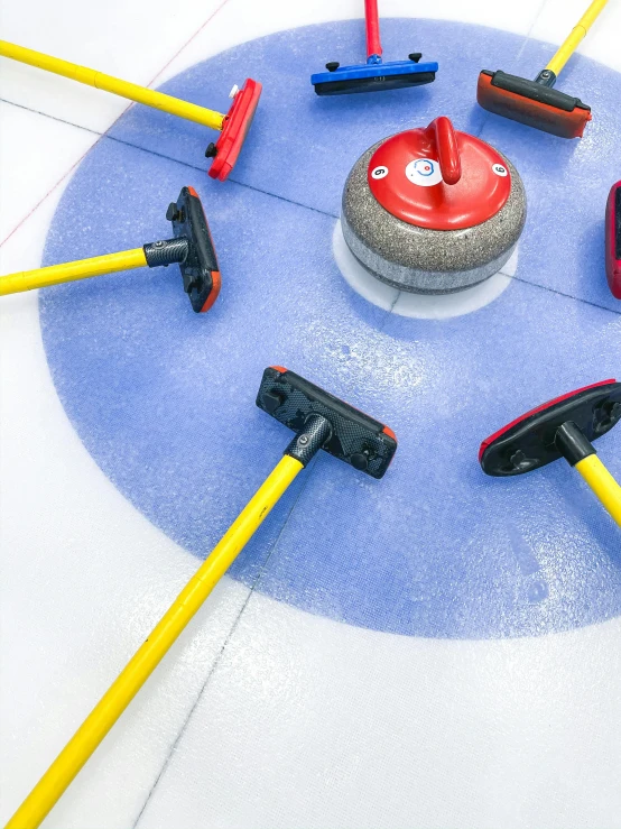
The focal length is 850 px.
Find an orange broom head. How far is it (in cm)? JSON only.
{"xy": [533, 104], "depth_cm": 160.4}
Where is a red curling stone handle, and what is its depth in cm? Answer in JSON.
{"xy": [446, 148], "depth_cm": 123.3}
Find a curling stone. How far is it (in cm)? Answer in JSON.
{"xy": [433, 209], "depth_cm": 128.1}
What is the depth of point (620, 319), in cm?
145.7
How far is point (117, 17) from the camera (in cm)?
189.5
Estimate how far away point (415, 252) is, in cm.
129.8
